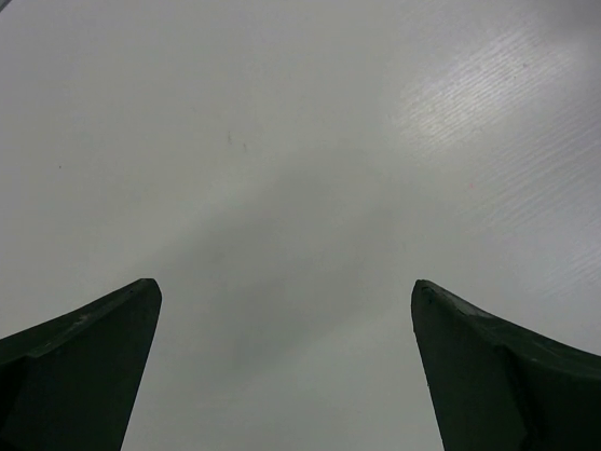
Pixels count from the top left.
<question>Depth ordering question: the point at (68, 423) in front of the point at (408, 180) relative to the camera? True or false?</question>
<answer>true</answer>
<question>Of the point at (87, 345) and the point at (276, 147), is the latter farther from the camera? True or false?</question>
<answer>true</answer>
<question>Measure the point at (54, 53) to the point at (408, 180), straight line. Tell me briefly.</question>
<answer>They're about 335 mm apart.</answer>
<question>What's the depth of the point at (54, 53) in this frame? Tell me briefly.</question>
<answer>382 mm.</answer>
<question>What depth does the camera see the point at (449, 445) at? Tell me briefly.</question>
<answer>About 111 mm.</answer>
